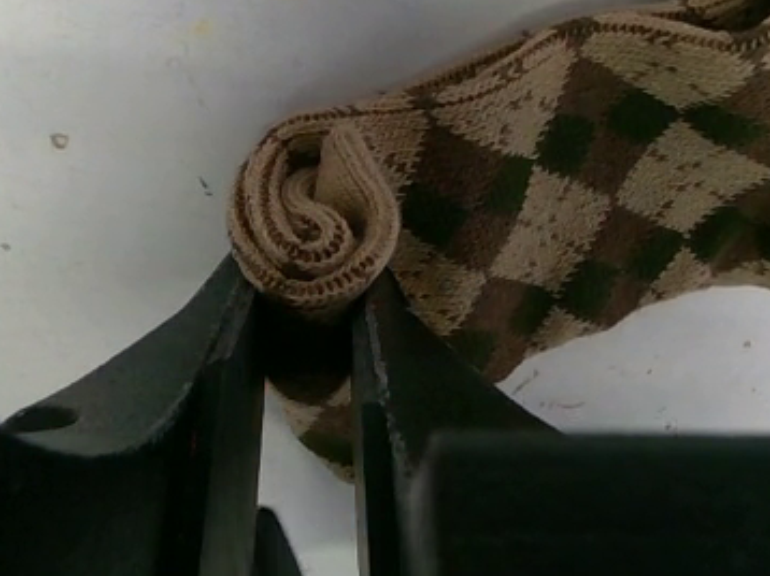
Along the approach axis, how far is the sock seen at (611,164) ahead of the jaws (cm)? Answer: ~1.9 centimetres
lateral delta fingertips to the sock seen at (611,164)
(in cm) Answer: Right: 5.5 centimetres
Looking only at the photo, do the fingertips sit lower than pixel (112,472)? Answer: No
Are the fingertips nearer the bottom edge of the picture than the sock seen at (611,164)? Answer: Yes
